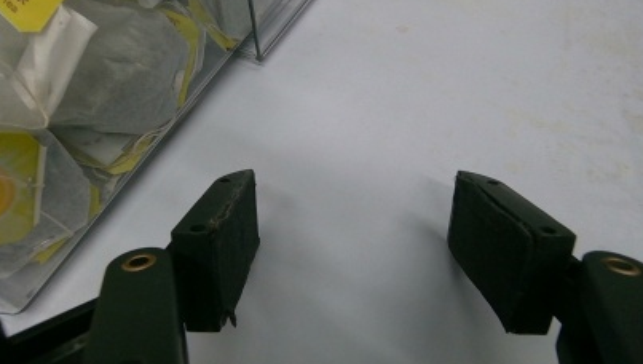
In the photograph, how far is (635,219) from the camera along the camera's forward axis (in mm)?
112

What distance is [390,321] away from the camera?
0.10 m

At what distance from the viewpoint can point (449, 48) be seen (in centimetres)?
15.4

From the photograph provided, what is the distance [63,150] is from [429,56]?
0.14m

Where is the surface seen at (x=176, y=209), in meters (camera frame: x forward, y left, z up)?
(0.112, 0.047, -0.009)

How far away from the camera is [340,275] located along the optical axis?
102mm

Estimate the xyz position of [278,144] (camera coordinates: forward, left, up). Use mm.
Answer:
(126, 16, 14)

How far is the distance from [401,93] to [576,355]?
0.342 feet

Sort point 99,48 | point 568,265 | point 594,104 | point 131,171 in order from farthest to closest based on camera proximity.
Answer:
1. point 594,104
2. point 131,171
3. point 99,48
4. point 568,265

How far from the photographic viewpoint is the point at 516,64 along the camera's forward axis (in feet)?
0.49

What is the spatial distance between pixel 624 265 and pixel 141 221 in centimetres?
12.2

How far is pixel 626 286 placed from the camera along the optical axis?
2.25 inches

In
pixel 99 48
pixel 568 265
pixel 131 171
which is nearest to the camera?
pixel 568 265

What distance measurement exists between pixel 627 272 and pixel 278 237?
0.272 feet

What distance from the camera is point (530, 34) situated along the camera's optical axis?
0.525 feet

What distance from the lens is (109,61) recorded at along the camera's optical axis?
0.306ft

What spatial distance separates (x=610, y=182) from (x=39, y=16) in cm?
17.3

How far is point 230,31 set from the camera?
13.2 cm

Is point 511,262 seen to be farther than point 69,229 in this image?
No

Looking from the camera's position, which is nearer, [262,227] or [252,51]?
[262,227]

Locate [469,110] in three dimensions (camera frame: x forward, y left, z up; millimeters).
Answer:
(135, -58, 28)
